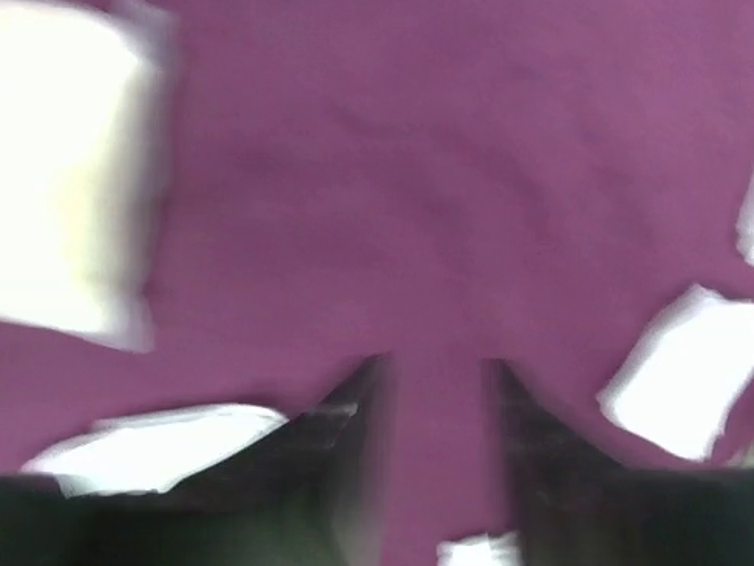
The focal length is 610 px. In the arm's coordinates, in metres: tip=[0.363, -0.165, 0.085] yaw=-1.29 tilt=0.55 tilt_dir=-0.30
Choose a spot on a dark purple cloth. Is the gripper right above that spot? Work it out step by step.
Dark purple cloth: at (465, 138)
Where the gripper would land: (380, 271)
Gap right in the picture ≈ 0.030 m
Gap up in the picture ≈ 0.042 m
Picture right, in the arm's axes = (cos(yaw), sin(yaw)) = (cos(-1.29), sin(-1.29)) = (0.277, -0.961)
Picture up, in the arm's axes = (-sin(yaw), cos(yaw)) = (0.961, 0.277)
Move = gap right * picture right + gap up * picture up = 0.030 * (0.277, -0.961) + 0.042 * (0.961, 0.277) = (0.049, -0.017) m
Target = tip + move = (0.363, -0.165) + (0.049, -0.017) = (0.412, -0.182) m
Length of the move = sqrt(0.049^2 + (-0.017)^2) = 0.052 m
Lined up (within 0.02 m)? 0.052 >= 0.02, so no
